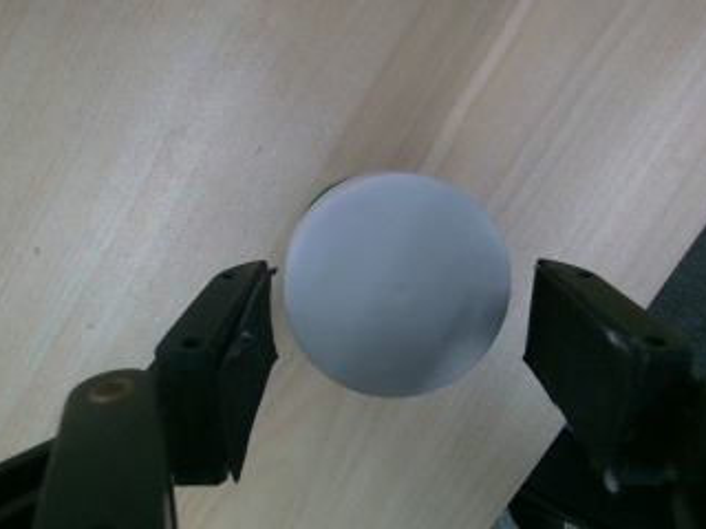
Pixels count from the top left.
Prompt: What's the depth to the white lid at pixel (396,283)? [m]
Response: 0.089 metres

Prompt: does the point at (349,245) sit further than 0.16 metres away from the lens
Response: nope

Prompt: Which of the point at (669,296) or the point at (1,199) is the shorter distance from the camera?
Response: the point at (1,199)

Prompt: Depth estimate for the point at (217,316), please. [m]
Response: 0.077 metres

Prompt: Please tell me the depth of the point at (526,457) as seen from the camera. [m]
Response: 0.156 metres

Prompt: Report the point-to-point distance between the point at (349,245) and the white lid at pixel (396,283). [m]
Response: 0.011 metres

